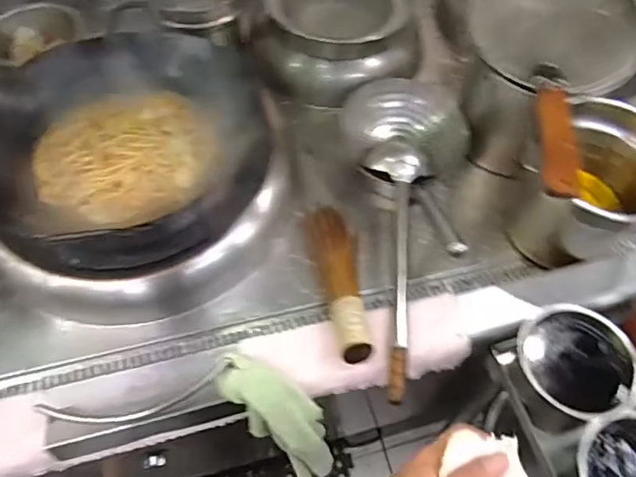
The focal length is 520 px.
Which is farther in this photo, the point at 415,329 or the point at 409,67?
the point at 409,67

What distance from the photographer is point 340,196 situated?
0.968 meters

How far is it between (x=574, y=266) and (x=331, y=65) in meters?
0.647

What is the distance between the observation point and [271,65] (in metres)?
1.127

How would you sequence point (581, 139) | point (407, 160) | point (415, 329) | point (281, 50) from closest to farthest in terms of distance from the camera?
point (415, 329)
point (581, 139)
point (407, 160)
point (281, 50)

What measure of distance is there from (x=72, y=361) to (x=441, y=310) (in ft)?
1.847

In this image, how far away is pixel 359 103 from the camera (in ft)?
3.454

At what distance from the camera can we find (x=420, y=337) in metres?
0.776

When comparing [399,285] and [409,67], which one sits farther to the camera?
[409,67]

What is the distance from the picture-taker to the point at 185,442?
1.463 metres

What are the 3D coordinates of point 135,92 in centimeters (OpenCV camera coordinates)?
(-29.2, -23.4, 84.1)

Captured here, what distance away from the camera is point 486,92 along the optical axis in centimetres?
95.7

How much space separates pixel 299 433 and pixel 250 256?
32.4 centimetres

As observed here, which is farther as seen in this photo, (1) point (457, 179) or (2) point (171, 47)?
(1) point (457, 179)

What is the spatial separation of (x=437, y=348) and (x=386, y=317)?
89mm

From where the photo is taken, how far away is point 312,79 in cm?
109.5

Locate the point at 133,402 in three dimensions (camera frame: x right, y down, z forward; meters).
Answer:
(-0.256, 0.227, 0.747)

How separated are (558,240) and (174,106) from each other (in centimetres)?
68.5

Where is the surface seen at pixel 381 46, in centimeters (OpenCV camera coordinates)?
(14.0, -42.5, 113.4)

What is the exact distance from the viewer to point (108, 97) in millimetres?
832

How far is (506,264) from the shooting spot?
2.992ft

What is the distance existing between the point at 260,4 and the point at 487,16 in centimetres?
48.7

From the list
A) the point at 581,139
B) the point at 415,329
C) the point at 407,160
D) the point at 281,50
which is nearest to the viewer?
the point at 415,329
